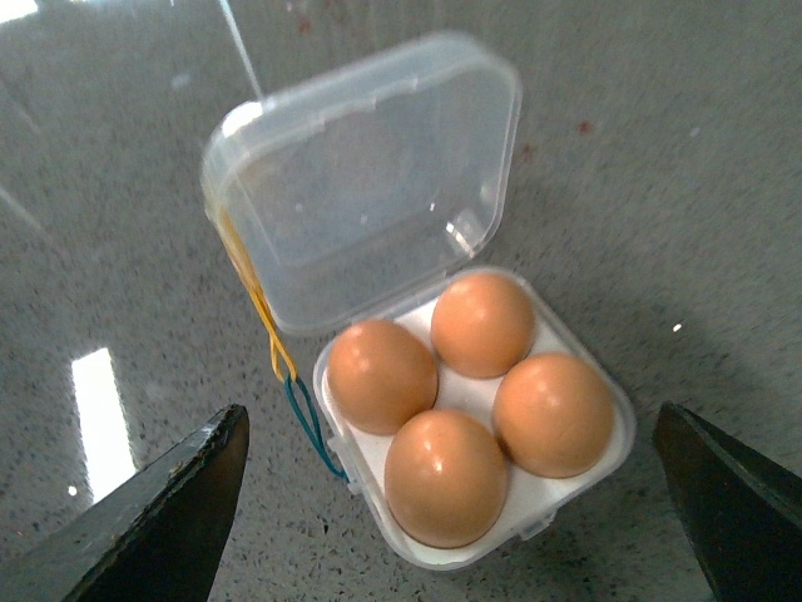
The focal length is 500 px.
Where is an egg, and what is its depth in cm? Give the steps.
Pixel: (446, 464)
Endpoints: (446, 409), (446, 547)
Size in pixels = 547 - 409 = 138 px
Physical size ≈ 4.3 cm
Depth = focal length × physical size / size in pixels = 500 × 4.3 / 138 = 15.6 cm
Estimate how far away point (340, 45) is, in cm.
42.0
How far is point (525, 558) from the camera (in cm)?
19.0
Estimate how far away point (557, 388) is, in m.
0.165
